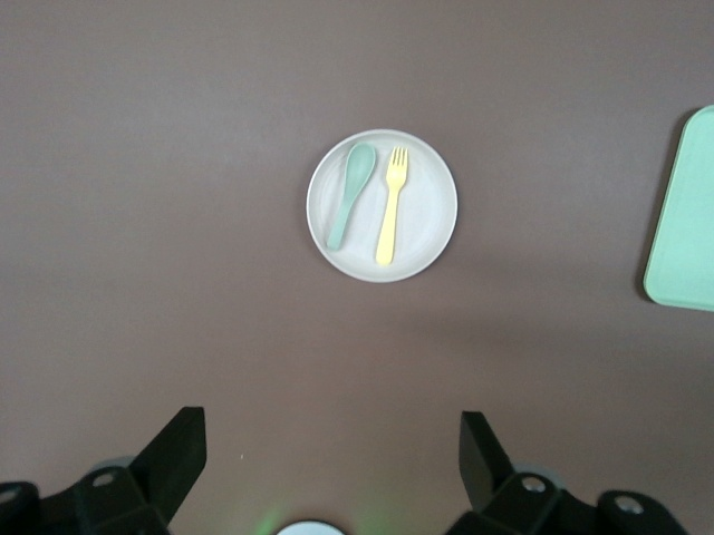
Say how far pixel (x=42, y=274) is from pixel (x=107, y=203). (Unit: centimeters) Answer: 14.8
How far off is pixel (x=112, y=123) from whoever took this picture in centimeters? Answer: 58.7
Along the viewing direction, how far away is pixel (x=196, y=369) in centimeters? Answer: 64.2
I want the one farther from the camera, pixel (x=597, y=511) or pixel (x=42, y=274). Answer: pixel (x=42, y=274)
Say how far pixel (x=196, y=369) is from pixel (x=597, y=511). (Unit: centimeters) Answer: 62.6
